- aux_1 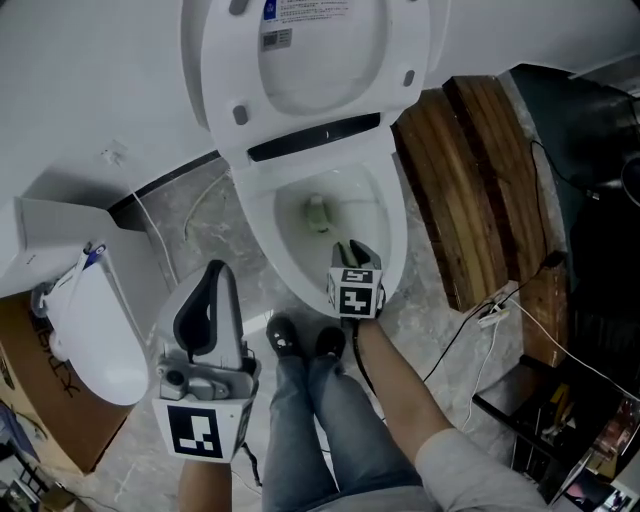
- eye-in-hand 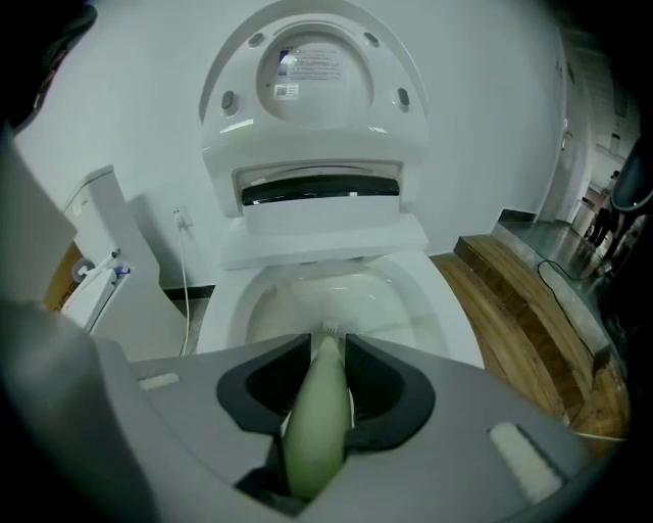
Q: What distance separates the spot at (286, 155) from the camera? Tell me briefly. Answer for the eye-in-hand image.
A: Around 209mm.
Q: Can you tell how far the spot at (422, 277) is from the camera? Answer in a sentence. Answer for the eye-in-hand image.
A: The depth is 236mm.
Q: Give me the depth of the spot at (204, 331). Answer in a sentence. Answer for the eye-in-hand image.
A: I'd say 164mm.
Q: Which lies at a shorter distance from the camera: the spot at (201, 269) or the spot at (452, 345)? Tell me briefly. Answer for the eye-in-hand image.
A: The spot at (452, 345).
